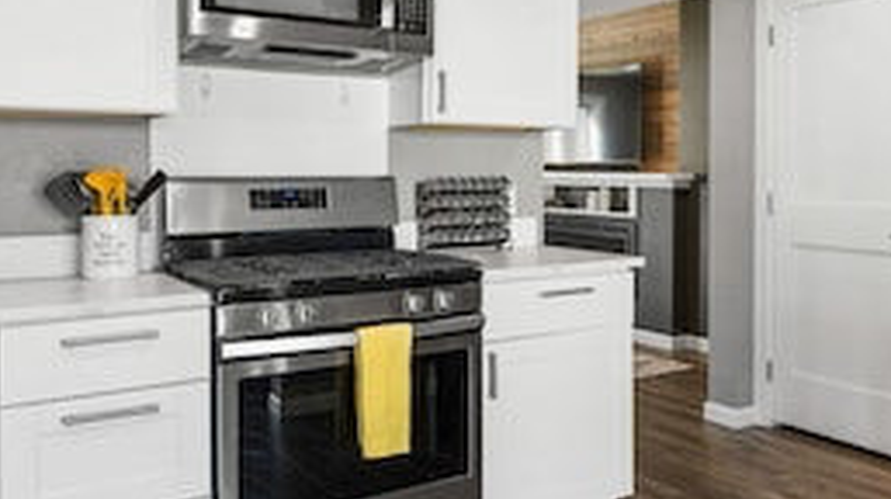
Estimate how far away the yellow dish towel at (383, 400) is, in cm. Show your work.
Endpoints: (383, 324), (383, 459)
Actual size ≈ 36.8 cm
Size in the image = 459 − 324 = 135 px
Focal length ≈ 940 px
Distance from the camera = focal length × actual size / size in the image = 940 × 36.8 / 135 = 256.2 cm
